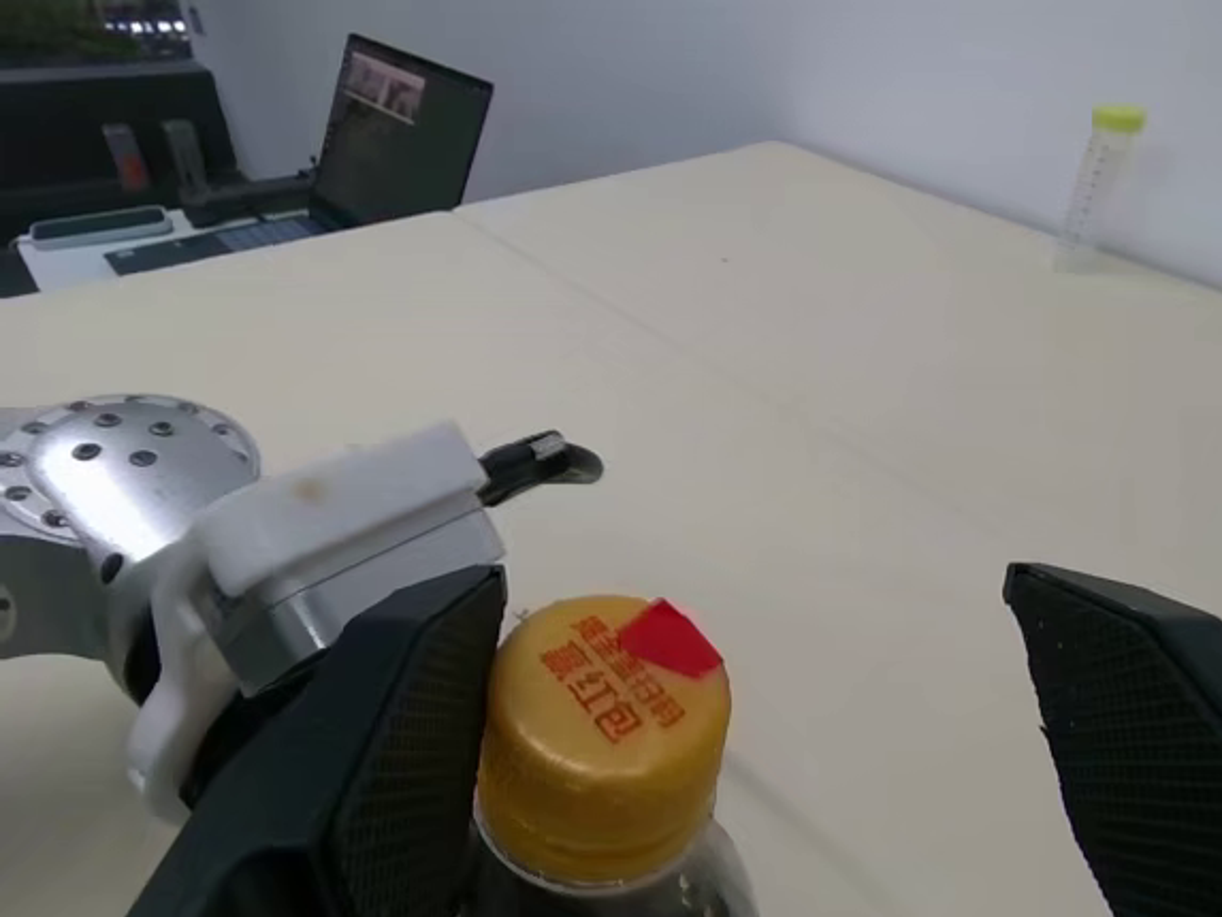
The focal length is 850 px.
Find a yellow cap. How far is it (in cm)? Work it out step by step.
Pixel: (604, 745)
Edge pixels: (587, 881), (622, 597)
Size in the image = sqrt((622 - 587)^2 + (881 - 597)^2) = 286 px
True size: about 3.3 cm
Distance = focal length * true size / size in the image = 850 * 3.3 / 286 = 9.8 cm
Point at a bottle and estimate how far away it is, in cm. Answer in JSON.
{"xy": [604, 911], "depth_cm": 10.1}
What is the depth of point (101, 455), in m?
0.20
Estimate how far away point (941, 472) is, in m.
0.42
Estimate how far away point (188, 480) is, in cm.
20.2
